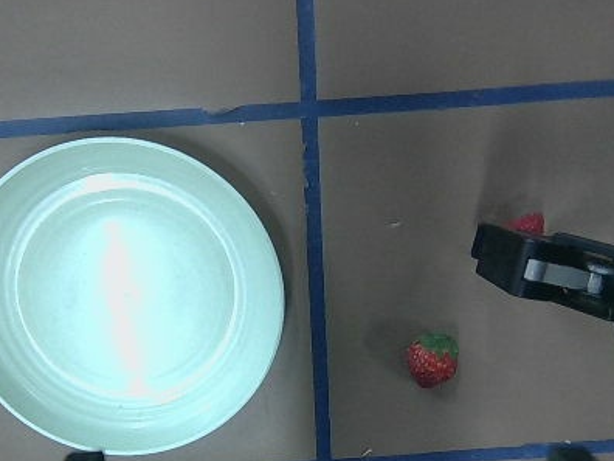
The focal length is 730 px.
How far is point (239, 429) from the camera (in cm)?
48.7
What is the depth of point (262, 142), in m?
0.44
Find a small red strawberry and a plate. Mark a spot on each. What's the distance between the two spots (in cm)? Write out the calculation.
Small red strawberry: pixel (431, 356), depth ≈ 44.9 cm
Plate: pixel (121, 291), depth ≈ 45.3 cm
Offset across the image ≈ 19.7 cm
Depth offset = 45.3 - 44.9 = 0.4 cm
Straight-line distance = √(offset across the image² + depth offset²) = √(19.7² + 0.4²) = 19.7 cm
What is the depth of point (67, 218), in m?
0.44
